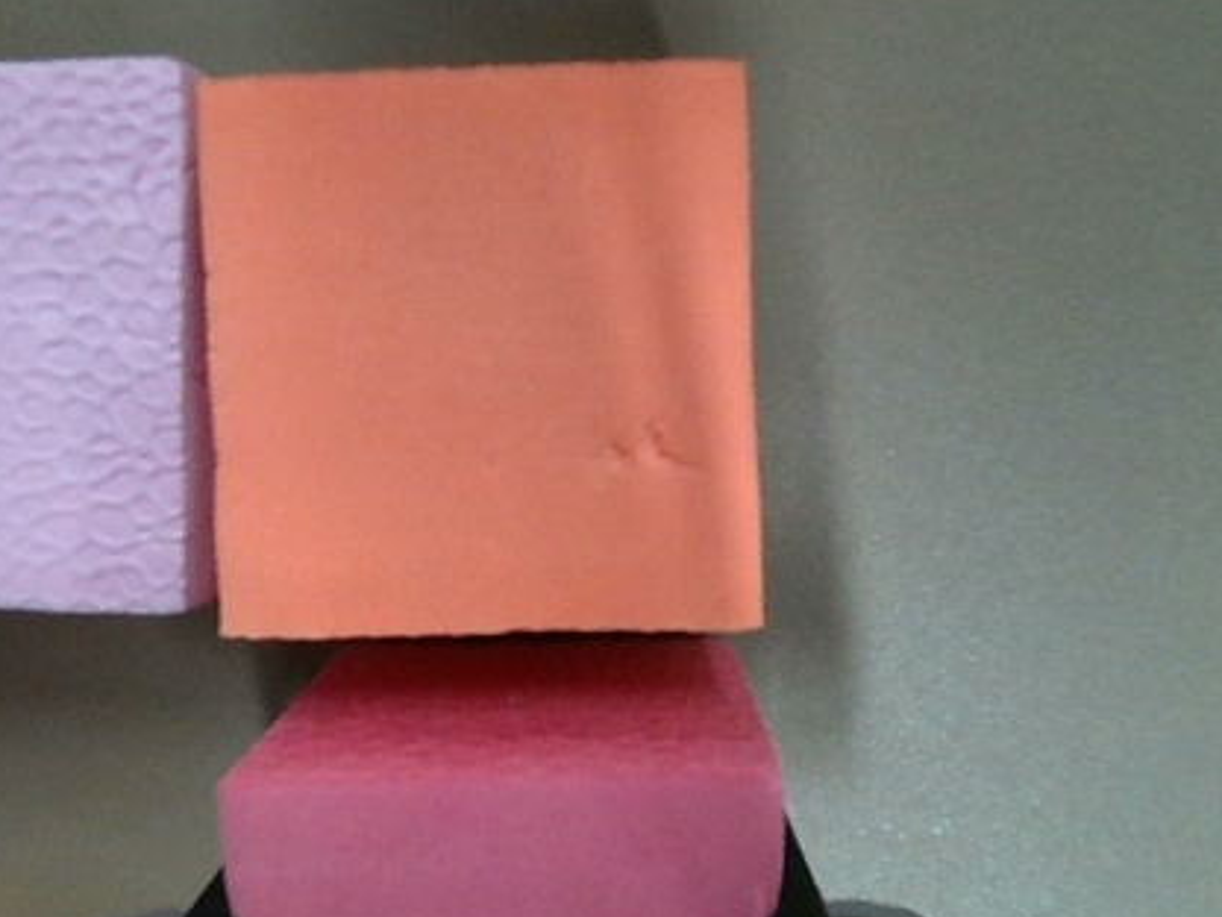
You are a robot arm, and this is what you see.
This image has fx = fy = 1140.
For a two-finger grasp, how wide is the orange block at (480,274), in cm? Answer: roughly 5.8 centimeters
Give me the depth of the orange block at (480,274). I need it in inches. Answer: Depth: 4.8 inches.
